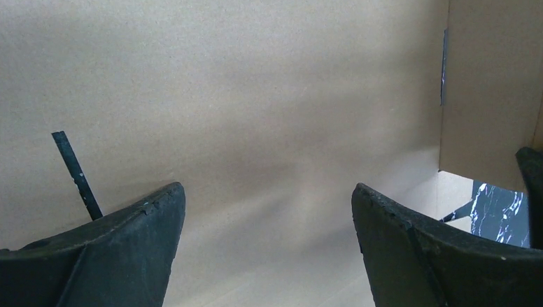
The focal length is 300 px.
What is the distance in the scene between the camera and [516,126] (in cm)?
20.8

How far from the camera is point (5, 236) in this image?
0.118 m

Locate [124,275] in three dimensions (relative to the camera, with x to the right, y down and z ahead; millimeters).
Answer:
(-44, 36, 89)

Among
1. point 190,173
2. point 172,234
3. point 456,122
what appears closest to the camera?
point 172,234

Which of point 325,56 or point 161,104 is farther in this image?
point 325,56

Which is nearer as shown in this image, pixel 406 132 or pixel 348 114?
pixel 348 114

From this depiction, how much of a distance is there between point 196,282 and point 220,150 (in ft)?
0.254

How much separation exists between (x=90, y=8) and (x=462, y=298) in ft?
0.487

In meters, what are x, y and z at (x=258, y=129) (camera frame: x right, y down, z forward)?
(-0.007, -0.013, 0.165)

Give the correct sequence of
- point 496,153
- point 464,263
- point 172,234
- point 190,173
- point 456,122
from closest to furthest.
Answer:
point 464,263
point 172,234
point 190,173
point 496,153
point 456,122

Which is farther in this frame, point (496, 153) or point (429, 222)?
point (496, 153)

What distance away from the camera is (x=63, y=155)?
12.1 centimetres

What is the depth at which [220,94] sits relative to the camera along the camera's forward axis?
149 millimetres

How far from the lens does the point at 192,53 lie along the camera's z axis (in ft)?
0.449

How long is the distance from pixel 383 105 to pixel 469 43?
0.082 meters

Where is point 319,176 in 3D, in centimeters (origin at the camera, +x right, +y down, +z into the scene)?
(3.1, 1.5, 19.7)

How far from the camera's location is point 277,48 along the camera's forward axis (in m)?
0.158

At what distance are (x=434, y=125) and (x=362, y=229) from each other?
0.161 metres

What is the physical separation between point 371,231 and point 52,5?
5.77 inches

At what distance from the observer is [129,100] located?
0.129m

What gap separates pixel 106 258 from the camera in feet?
0.260

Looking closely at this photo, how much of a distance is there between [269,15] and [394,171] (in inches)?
6.09

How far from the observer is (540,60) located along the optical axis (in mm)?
188
